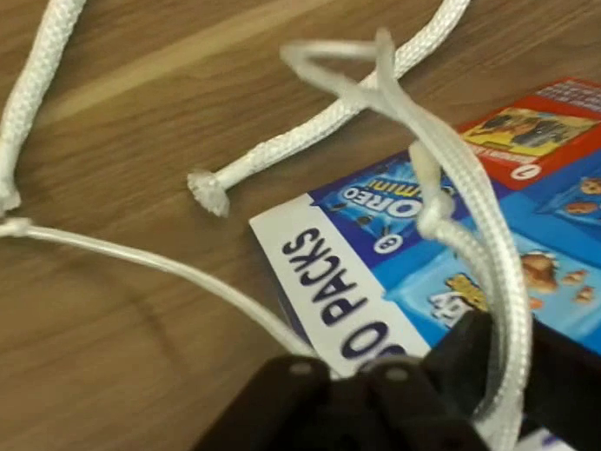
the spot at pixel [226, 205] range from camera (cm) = 39.0
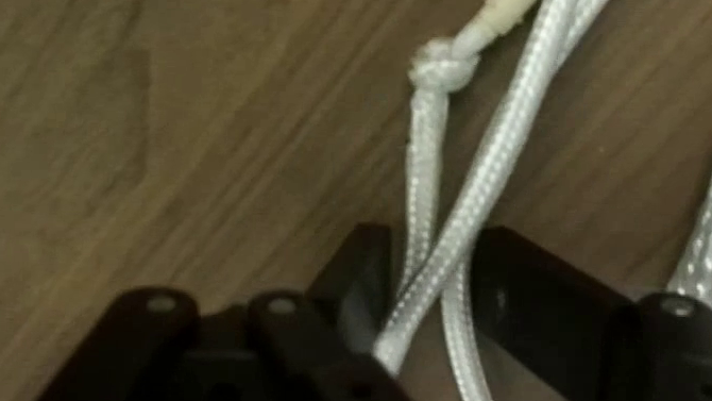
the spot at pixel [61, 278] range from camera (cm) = 16.4
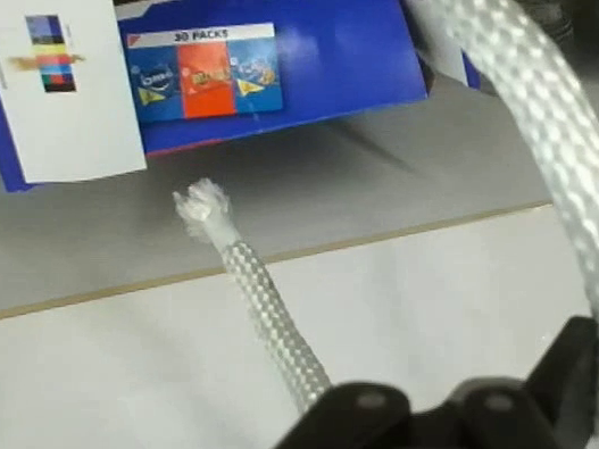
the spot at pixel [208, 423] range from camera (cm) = 44.0
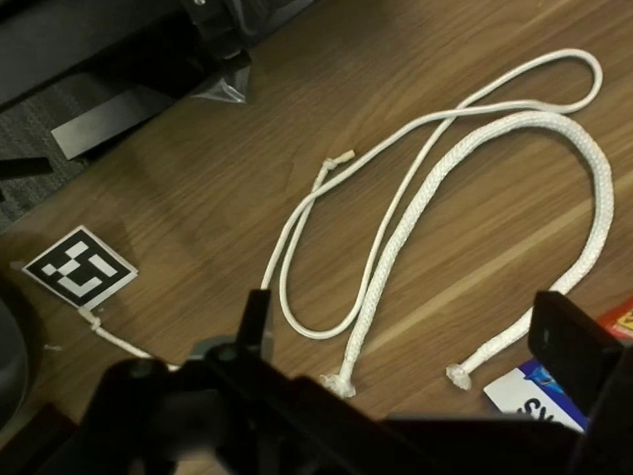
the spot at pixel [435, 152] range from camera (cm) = 43.8
